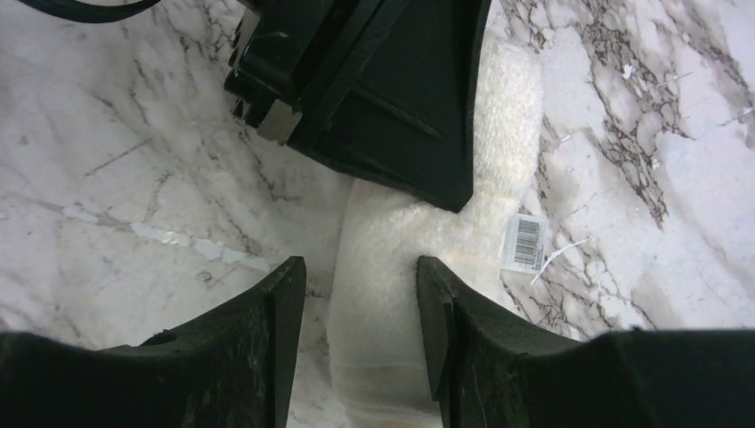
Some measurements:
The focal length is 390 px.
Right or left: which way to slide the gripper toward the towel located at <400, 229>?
right
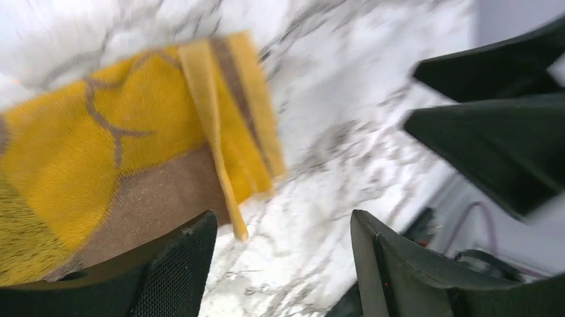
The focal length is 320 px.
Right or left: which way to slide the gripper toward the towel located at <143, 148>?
left
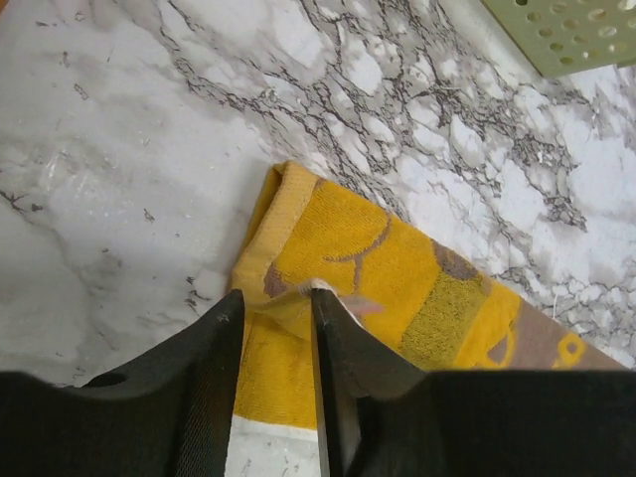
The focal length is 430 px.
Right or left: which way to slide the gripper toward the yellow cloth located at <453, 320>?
right
